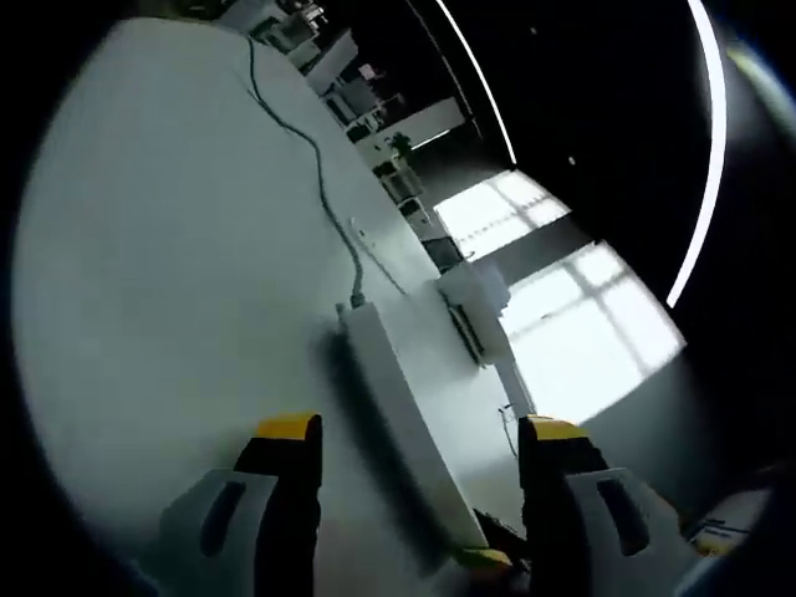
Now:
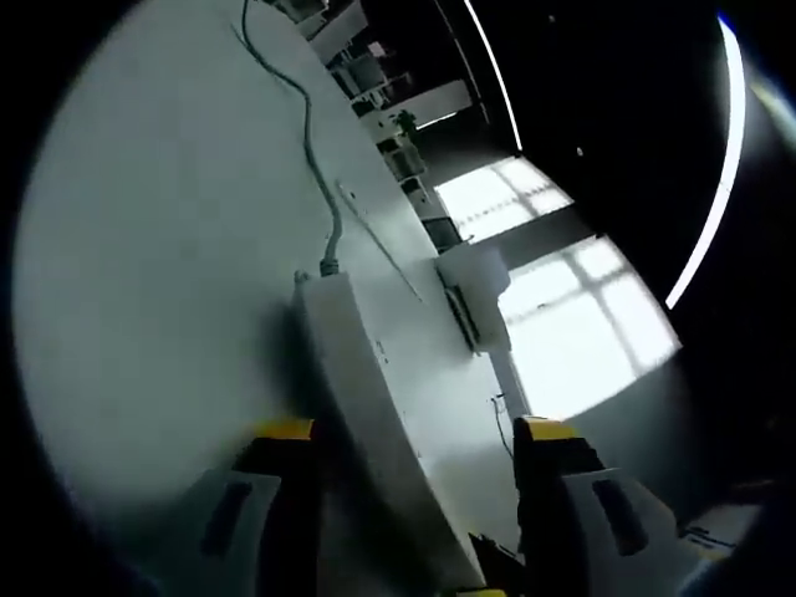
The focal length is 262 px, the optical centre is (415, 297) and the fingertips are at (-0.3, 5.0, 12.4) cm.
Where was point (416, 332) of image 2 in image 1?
[424, 351]
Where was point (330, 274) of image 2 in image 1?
[359, 305]
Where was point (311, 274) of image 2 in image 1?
[346, 306]
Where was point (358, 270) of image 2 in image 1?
[372, 297]
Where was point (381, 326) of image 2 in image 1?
[397, 347]
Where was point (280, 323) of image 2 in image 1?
[329, 349]
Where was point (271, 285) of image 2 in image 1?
[311, 317]
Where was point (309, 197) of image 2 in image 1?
[325, 237]
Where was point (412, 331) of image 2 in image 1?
[421, 350]
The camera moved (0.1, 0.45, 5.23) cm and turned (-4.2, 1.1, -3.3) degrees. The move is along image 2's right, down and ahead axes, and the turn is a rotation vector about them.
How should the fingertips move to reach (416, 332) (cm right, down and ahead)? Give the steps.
Same point in image 1: (424, 351)
Lens distortion: small
Without the rotation = (424, 351) rotated by (4.2, -1.1, 3.3) degrees = (416, 332)
Disparity in x = 416 - 416 = 0 px, too small to triangulate
Depth by eye ~ 37.2 cm
Right of the camera = (x - centre x) * depth / focal length = (416 - 415) * 37.2 / 262 = 0.1 cm
Down from the camera = (y - centre y) * depth / focal length = (332 - 297) * 37.2 / 262 = 5.0 cm
From the fingertips = (right, down, depth) - fingertips = (0.1, 5.0, 37.2) - (-0.3, 5.0, 12.4) = (0.4, 0.0, 24.8) cm
Would the fingertips close on that exact spot? no
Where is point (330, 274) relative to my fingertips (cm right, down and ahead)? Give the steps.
Same point in image 1: (359, 305)
Lens distortion: too large to triangulate
Depth by eye ~ 14.5 cm
Right of the camera ~ -4.9 cm
Down from the camera ~ -1.4 cm
From the fingertips = (right, down, depth) - fingertips = (-4.9, -1.4, 14.5) - (-0.3, 5.0, 12.4) = (-4.6, -6.4, 2.1) cm
Would the fingertips close on that exact spot? no
